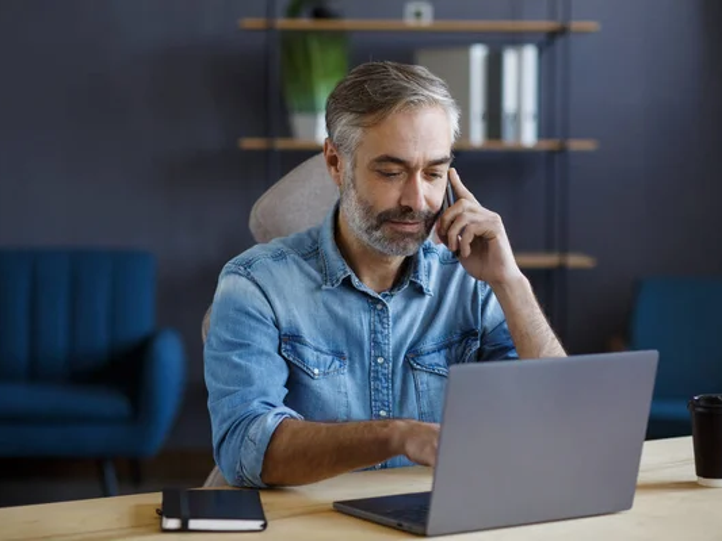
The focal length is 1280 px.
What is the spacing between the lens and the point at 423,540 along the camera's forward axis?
1354 millimetres

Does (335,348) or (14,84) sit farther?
(14,84)

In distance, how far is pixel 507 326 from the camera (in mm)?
2082

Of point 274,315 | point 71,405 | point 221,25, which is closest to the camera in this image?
point 274,315

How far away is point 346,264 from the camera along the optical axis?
2.01 m

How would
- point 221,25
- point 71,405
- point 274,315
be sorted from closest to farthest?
1. point 274,315
2. point 71,405
3. point 221,25

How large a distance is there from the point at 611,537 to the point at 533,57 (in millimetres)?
3187

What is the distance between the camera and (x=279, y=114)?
4.79 m

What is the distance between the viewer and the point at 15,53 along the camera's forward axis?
15.8ft

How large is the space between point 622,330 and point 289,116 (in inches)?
58.9

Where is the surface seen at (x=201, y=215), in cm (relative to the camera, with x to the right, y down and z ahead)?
(-60, -21, 483)

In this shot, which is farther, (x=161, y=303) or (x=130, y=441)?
(x=161, y=303)

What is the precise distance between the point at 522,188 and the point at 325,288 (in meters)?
2.95

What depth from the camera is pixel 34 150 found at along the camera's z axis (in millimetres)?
4829

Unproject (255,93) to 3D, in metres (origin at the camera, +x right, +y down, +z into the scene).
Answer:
(-0.40, -0.66, 4.80)

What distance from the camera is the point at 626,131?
4.86 metres

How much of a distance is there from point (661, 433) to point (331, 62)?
1.74 meters

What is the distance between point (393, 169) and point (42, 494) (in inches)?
111

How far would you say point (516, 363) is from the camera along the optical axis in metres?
1.34

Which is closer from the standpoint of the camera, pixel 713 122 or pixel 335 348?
pixel 335 348

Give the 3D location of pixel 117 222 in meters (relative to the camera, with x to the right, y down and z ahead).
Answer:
(-0.92, -0.18, 4.84)

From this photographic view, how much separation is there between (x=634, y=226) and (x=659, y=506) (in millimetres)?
3422

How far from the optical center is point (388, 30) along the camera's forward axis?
187 inches
